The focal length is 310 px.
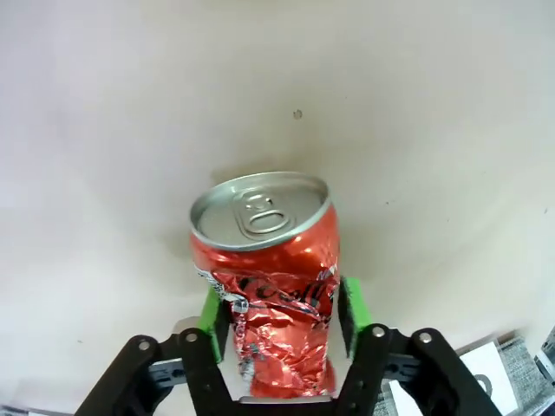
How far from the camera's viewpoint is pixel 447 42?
11.2 centimetres

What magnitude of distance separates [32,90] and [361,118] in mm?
146

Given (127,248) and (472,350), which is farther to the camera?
(472,350)

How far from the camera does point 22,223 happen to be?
129mm

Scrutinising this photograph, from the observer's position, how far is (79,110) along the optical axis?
0.109 metres

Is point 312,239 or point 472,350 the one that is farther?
point 472,350

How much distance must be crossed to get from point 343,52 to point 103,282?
6.44 inches

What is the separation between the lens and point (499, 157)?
142 millimetres

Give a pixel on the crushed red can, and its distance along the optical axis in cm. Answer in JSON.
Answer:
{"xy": [269, 278], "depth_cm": 10.7}

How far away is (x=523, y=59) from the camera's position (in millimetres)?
115

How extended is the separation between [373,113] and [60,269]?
0.179 meters

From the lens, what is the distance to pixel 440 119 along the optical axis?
12.9 centimetres

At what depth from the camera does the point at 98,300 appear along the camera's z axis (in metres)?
0.157

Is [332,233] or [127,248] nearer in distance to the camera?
[332,233]

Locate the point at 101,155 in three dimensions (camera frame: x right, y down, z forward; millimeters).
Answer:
(-76, -26, 120)

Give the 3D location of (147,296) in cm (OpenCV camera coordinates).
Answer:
(-7.1, 4.5, 15.9)

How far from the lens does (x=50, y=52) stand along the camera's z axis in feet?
0.310

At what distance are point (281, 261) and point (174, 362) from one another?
5.0cm
